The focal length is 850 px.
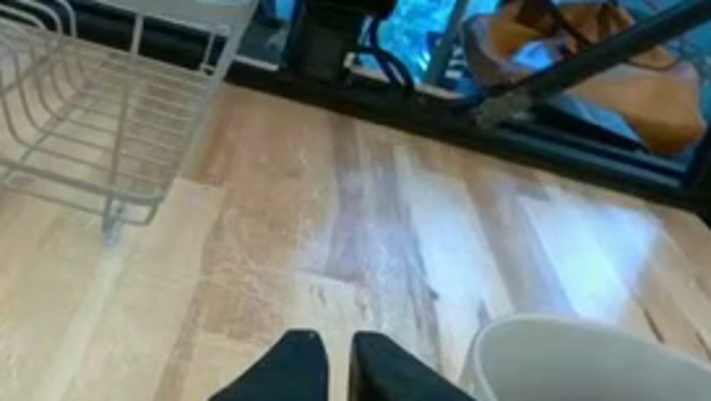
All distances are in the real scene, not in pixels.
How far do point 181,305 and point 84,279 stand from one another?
46 millimetres

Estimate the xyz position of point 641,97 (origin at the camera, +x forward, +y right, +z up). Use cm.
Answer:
(86.7, 27.2, 9.9)

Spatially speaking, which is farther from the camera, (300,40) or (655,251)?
(300,40)

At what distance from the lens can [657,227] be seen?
0.670m

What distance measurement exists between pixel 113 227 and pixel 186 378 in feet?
0.398

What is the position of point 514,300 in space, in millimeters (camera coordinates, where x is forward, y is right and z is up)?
(488, 86, -57)

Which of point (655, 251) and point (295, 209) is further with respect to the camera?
point (655, 251)

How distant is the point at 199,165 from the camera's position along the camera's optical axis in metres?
0.525

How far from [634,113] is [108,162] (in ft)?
1.864

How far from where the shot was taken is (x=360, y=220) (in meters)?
0.522

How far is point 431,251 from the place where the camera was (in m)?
0.513

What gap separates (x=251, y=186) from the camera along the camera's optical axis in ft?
1.702

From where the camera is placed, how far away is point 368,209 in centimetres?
54.2

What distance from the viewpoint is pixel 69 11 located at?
2.182 feet

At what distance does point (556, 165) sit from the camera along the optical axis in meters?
0.760

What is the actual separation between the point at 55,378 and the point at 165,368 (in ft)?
0.149

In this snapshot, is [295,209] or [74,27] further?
[74,27]

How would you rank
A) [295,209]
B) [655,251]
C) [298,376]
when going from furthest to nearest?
[655,251], [295,209], [298,376]

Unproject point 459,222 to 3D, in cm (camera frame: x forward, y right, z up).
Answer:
(56.3, 6.5, -1.5)

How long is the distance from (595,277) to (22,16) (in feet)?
1.620

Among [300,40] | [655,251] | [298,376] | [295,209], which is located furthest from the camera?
[300,40]

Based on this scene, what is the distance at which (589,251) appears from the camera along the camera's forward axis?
587 millimetres

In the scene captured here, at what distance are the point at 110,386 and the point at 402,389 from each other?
0.837 feet
